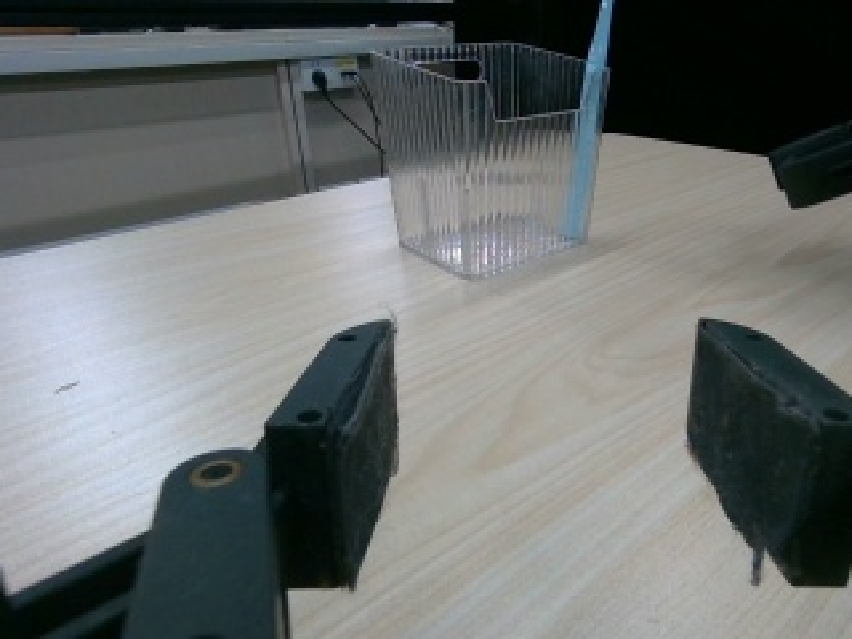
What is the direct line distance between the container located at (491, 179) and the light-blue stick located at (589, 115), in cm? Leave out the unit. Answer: 7.1
